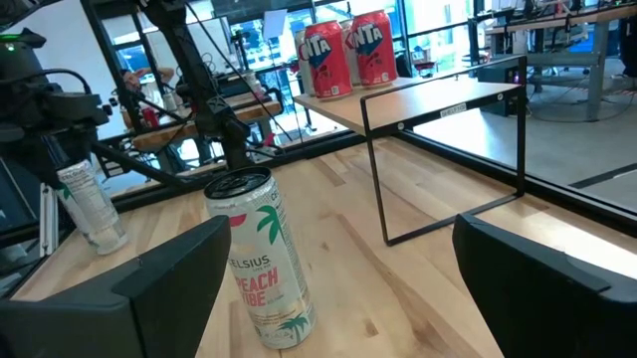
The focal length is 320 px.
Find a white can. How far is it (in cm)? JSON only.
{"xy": [265, 260], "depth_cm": 23.6}
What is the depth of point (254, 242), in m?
0.228
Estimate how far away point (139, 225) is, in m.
0.617
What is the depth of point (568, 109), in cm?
308.5
